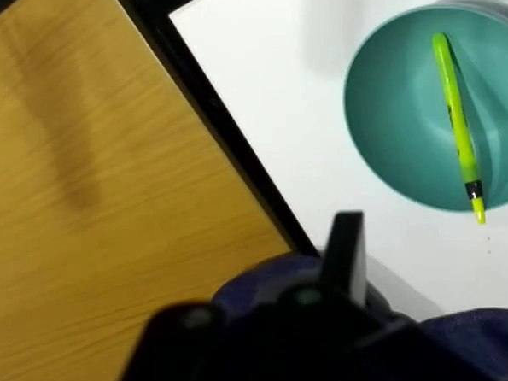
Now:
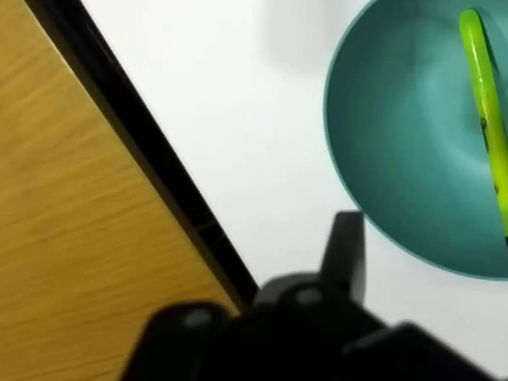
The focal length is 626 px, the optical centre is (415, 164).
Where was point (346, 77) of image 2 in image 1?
[357, 80]
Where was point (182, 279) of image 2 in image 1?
[249, 225]
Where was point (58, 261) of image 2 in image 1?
[159, 214]
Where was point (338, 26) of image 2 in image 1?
[353, 46]
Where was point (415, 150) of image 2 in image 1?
[408, 128]
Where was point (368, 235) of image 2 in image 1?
[379, 189]
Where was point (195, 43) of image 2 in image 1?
[256, 58]
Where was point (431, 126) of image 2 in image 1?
[419, 111]
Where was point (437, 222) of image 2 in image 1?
[423, 177]
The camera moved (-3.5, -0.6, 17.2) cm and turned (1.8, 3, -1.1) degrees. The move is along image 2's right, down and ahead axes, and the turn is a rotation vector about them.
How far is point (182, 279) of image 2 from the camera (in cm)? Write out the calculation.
Match in image 1: (249, 225)
Lens distortion: small
With the camera's turn undone = (249, 225) rotated by (-1.8, -3, 1.1) degrees = (211, 242)
Disparity in y = 242 - 279 = -37 px
Pixels from centre = 242 - 164 = 78 px
Depth = (focal length * move down - pixels from centre * move ahead) / disparity = (626 * (-0.6) - 78 * 17.2) / (-37) = (-375.6 - 1341.6) / (-37) = -1717.2 / (-37) = 46.4 cm
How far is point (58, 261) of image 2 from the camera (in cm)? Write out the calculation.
Match in image 1: (159, 214)
Lens distortion: small
With the camera's turn undone = (159, 214) rotated by (-1.8, -3, 1.1) degrees = (118, 230)
Disparity in x = 118 - 58 = 60 px
Pixels from centre = 118 - 415 = -297 px
Depth = (focal length * move right - pixels from centre * move ahead) / disparity = (626 * (-3.5) - (-297) * 17.2) / 60 = (-2191 - (-5108.4)) / 60 = 2917.4 / 60 = 48.6 cm
